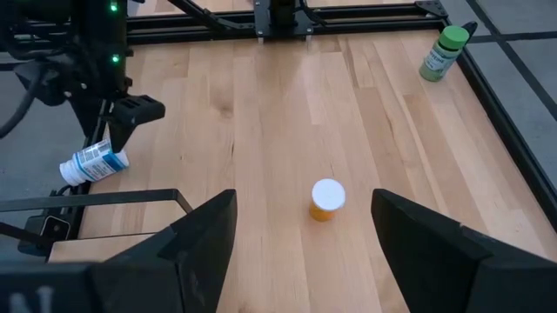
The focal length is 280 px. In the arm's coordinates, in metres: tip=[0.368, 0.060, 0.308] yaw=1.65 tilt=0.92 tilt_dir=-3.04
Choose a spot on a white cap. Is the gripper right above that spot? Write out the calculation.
White cap: pixel (328, 199)
Where the gripper would land: (289, 293)
Error right in the image ≈ 0.053 m
Error up in the image ≈ 0.106 m
Image right, in the arm's axes = (cos(yaw), sin(yaw)) = (cos(1.65), sin(1.65)) = (-0.079, 0.997)
Image up, in the arm's axes = (-sin(yaw), cos(yaw)) = (-0.997, -0.079)
Move = error right · image right + error up · image up = 0.053 · (-0.079, 0.997) + 0.106 · (-0.997, -0.079) = (-0.110, 0.044) m
New position = tip + move = (0.368, 0.060) + (-0.110, 0.044) = (0.258, 0.104) m
Length of the move = √((-0.110)² + 0.044²) = 0.118 m
Lined up (within 0.02 m)? 0.118 ≥ 0.02, so no
